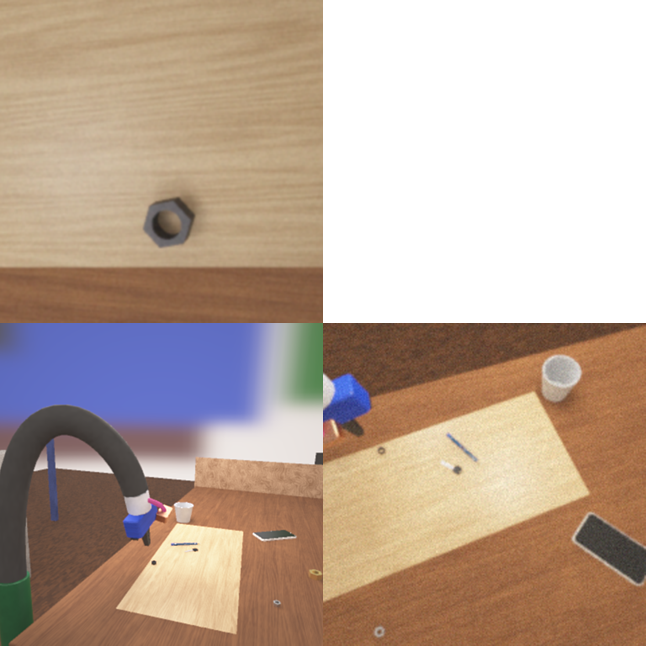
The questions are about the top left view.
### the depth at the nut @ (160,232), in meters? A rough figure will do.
Maybe 0.19 meters.

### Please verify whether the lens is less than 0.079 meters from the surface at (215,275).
No

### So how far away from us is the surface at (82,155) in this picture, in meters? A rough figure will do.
0.20 meters, roughly.

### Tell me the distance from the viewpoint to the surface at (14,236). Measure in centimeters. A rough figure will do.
Approximately 21 centimeters.

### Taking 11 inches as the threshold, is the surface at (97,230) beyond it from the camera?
No

